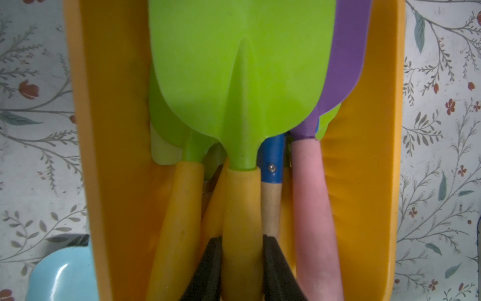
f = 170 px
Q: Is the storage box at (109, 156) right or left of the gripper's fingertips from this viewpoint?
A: left
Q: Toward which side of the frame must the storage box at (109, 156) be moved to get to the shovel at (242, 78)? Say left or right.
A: right
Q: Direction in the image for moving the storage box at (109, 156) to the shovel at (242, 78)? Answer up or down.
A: up
